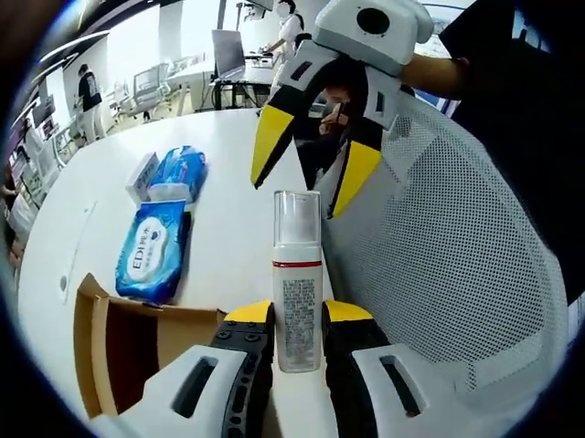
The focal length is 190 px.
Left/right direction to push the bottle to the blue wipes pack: left.
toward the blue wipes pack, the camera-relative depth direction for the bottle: farther
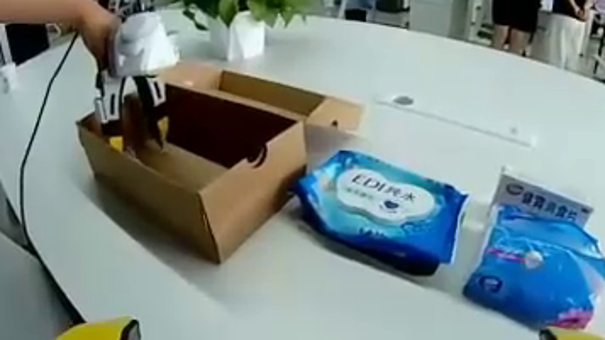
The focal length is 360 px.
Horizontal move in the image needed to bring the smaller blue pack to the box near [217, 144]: left.
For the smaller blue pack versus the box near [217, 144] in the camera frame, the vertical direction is down.
